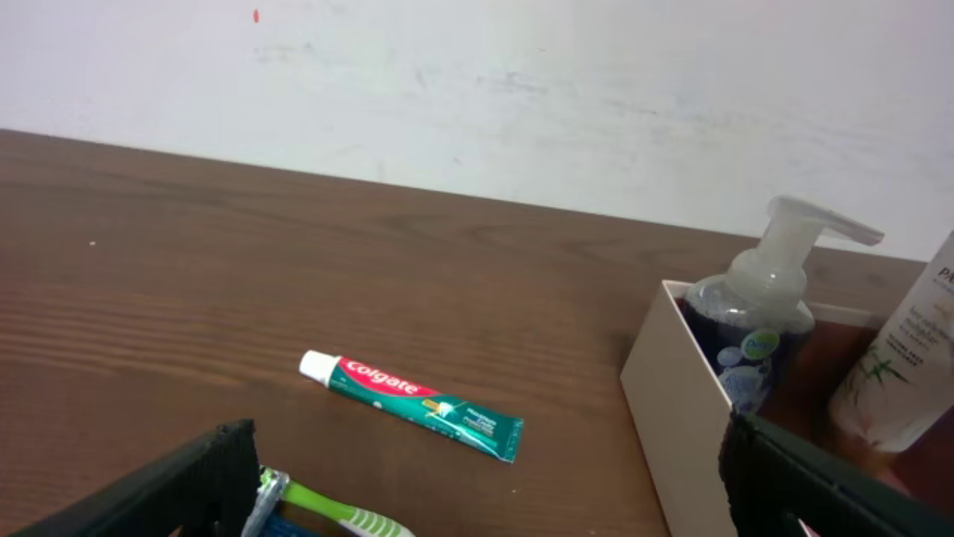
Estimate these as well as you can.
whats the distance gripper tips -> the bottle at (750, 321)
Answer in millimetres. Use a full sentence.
The bottle at (750, 321) is located 248 mm from the end effector's fingertips.
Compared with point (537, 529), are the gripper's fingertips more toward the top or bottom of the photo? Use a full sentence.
The gripper's fingertips are nearer the top of the photo than point (537, 529).
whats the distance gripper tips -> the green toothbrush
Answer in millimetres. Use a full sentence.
The green toothbrush is located 192 mm from the end effector's fingertips.
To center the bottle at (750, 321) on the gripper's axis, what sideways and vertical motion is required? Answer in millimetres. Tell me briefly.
Move 160 mm right and 80 mm down.
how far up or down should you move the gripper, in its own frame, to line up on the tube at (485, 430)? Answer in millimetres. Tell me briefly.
Move 147 mm down.
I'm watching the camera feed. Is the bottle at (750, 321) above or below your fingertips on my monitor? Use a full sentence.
In the camera image, the bottle at (750, 321) is above the fingertips.
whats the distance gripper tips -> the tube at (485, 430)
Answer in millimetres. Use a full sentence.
The tube at (485, 430) is located 212 mm from the end effector's fingertips.
